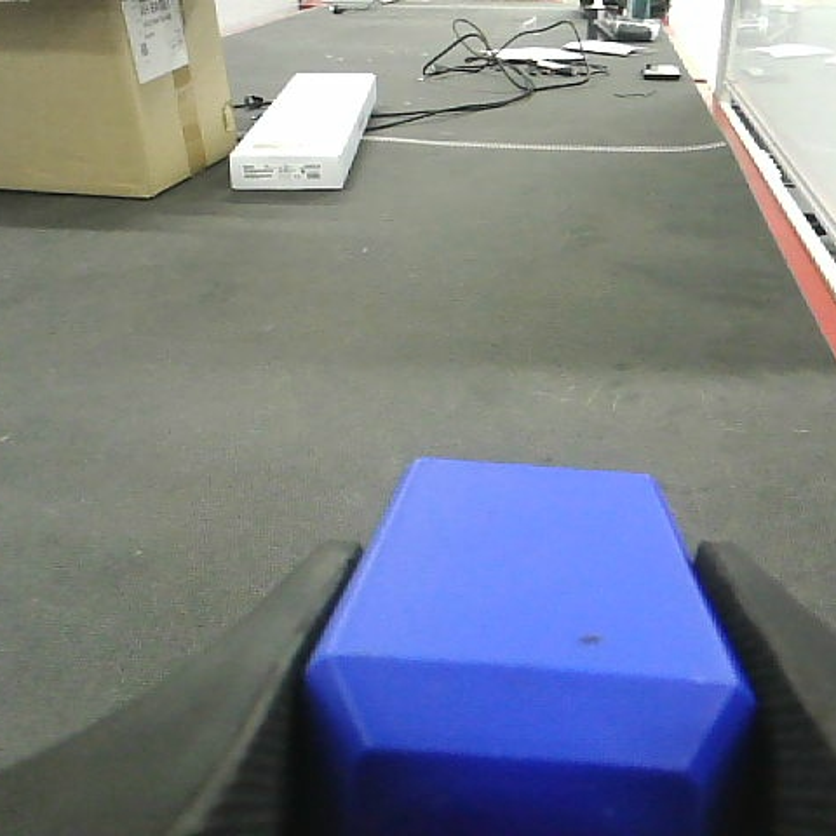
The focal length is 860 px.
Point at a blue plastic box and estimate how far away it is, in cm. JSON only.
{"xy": [523, 671], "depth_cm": 8.4}
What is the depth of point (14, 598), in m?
0.468
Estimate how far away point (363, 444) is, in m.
0.603
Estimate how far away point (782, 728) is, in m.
0.083
